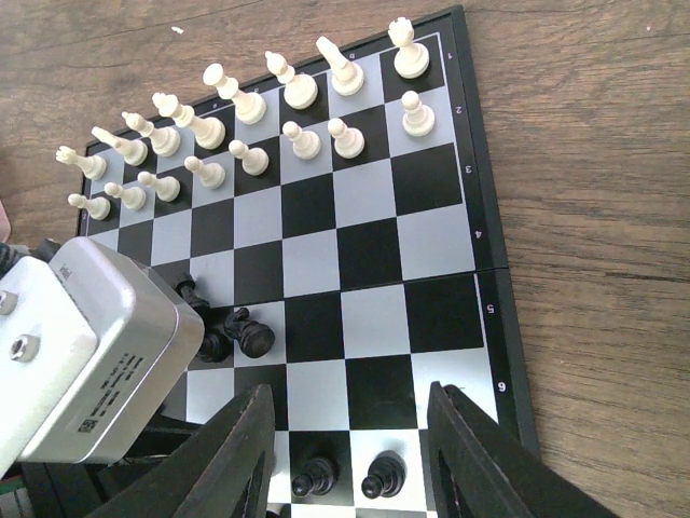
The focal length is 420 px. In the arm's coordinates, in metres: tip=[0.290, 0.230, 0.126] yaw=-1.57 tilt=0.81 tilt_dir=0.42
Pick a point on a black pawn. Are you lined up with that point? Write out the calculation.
Black pawn: pixel (384, 480)
Where the gripper would land if it went straight down: (436, 397)
Offset right in the picture ≈ -0.021 m
Offset up in the picture ≈ -0.033 m
Picture right, in the arm's axes = (cos(yaw), sin(yaw)) = (cos(-1.57), sin(-1.57)) = (0.001, -1.000)
Picture up, in the arm's axes = (-sin(yaw), cos(yaw)) = (1.000, 0.001)
Move = offset right × picture right + offset up × picture up = -0.021 × (0.001, -1.000) + (-0.033) × (1.000, 0.001) = (-0.033, 0.021) m
Target = tip + move = (0.290, 0.230) + (-0.033, 0.021) = (0.257, 0.251) m
Length of the move = √((-0.033)² + 0.021²) = 0.039 m
Lined up (within 0.02 m)? 0.039 ≥ 0.02, so no
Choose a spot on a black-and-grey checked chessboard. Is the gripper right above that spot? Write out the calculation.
Black-and-grey checked chessboard: pixel (370, 256)
Where the gripper would land if it went straight down: (436, 397)
Offset right in the picture ≈ -0.028 m
Offset up in the picture ≈ 0.064 m
Picture right, in the arm's axes = (cos(yaw), sin(yaw)) = (cos(-1.57), sin(-1.57)) = (0.001, -1.000)
Picture up, in the arm's axes = (-sin(yaw), cos(yaw)) = (1.000, 0.001)
Move = offset right × picture right + offset up × picture up = -0.028 × (0.001, -1.000) + 0.064 × (1.000, 0.001) = (0.064, 0.028) m
Target = tip + move = (0.290, 0.230) + (0.064, 0.028) = (0.354, 0.258) m
Length of the move = √(0.064² + 0.028²) = 0.070 m
Lined up (within 0.02 m)? 0.070 ≥ 0.02, so no
